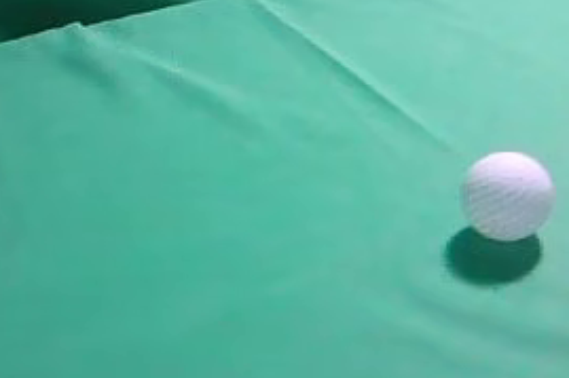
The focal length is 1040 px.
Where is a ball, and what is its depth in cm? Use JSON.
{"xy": [506, 189], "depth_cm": 44.6}
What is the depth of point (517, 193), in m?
0.45
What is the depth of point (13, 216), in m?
0.53
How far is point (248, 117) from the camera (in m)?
0.60
